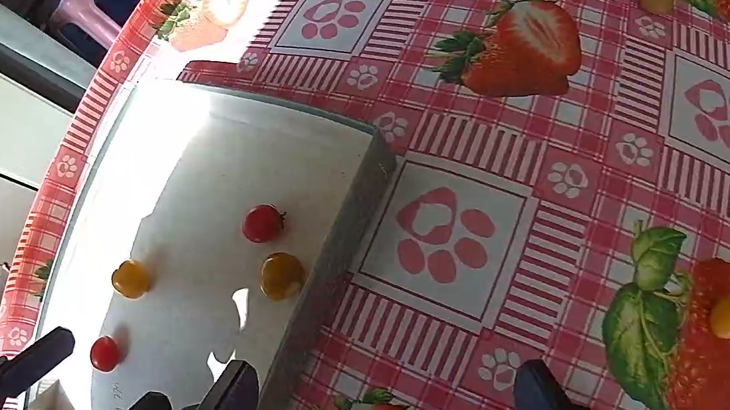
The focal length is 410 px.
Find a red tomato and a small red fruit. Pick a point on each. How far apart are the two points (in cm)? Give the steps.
Red tomato: pixel (263, 222), depth ≈ 19.9 cm
Small red fruit: pixel (104, 353), depth ≈ 21.6 cm
Gap in the image plane ≈ 14.5 cm
Depth gap = 21.6 - 19.9 = 1.7 cm
Distance = √(gap in the image plane² + depth gap²) = √(14.5² + 1.7²) = 14.6 cm
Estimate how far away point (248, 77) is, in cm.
25.0
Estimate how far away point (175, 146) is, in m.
0.25
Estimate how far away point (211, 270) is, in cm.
21.9
